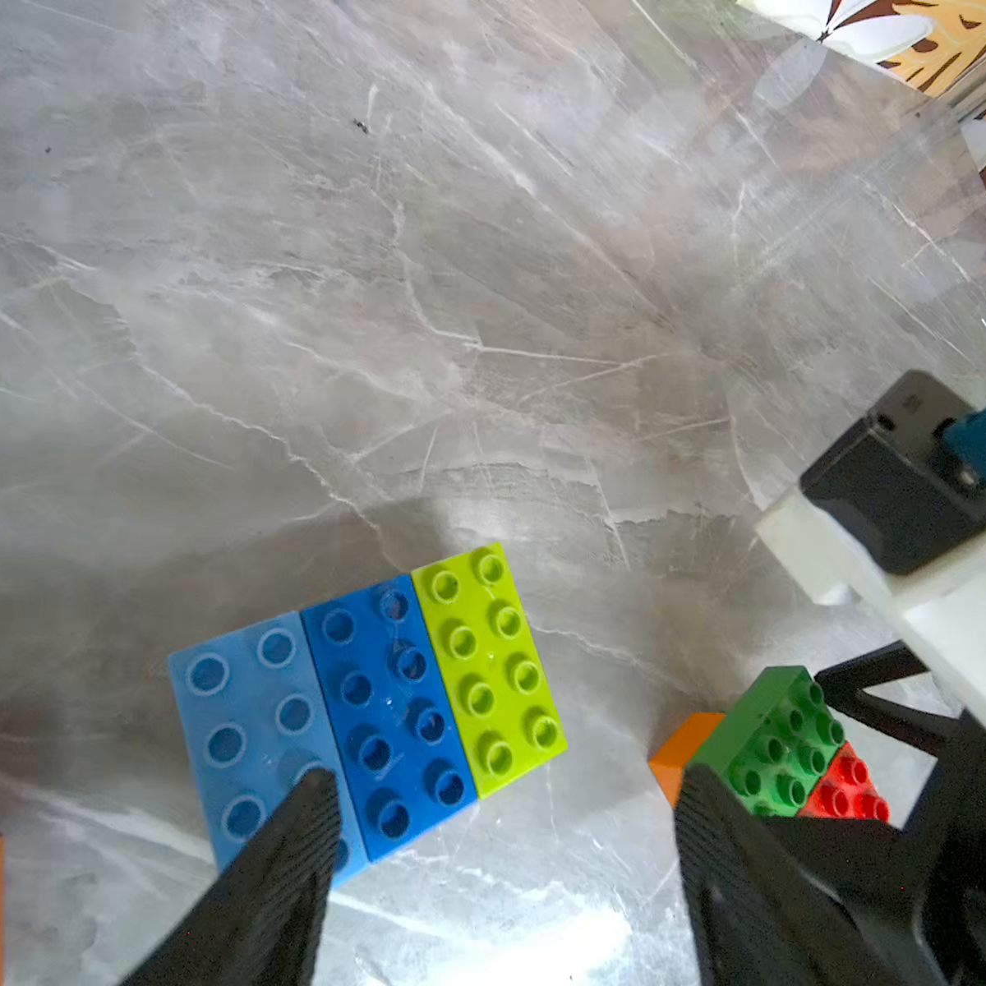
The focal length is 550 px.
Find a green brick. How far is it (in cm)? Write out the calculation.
Position in the image: (503, 703)
Endpoints: (446, 684), (538, 654)
Span in pixels = sqrt((538 - 446)**2 + (684 - 654)**2) = 97 px
Physical span ~ 3.0 cm
Distance from the camera = focal length * physical span / span in pixels = 550 * 3.0 / 97 = 17.0 cm
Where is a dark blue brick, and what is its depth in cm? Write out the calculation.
Position in the image: (409, 778)
Endpoints: (335, 734), (447, 700)
Span in pixels = sqrt((447 - 335)**2 + (734 - 700)**2) = 117 px
Physical span ~ 3.1 cm
Distance from the camera = focal length * physical span / span in pixels = 550 * 3.1 / 117 = 14.6 cm
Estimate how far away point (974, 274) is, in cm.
50.0
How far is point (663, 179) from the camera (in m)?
0.34
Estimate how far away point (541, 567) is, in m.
0.23
